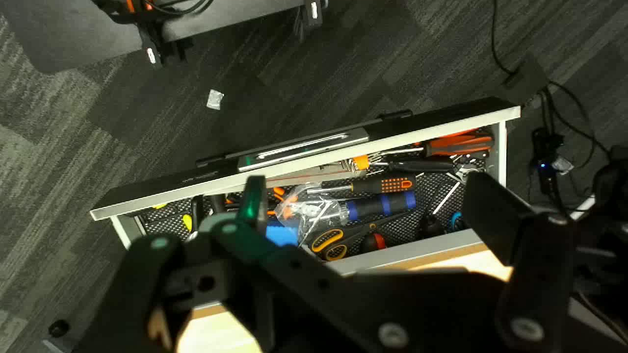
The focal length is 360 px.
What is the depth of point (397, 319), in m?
0.07
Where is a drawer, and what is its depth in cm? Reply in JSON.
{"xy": [277, 161], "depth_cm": 56.4}
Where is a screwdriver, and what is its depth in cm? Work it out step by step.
Pixel: (391, 183)
Endpoints: (306, 191), (415, 180)
Apparent size = sqrt((415 - 306)^2 + (191 - 180)^2) = 110 px
Real size ≈ 19.1 cm
Depth = focal length * real size / apparent size = 360 * 19.1 / 110 = 62.5 cm
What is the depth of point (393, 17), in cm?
121.9
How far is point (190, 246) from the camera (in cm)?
11.2
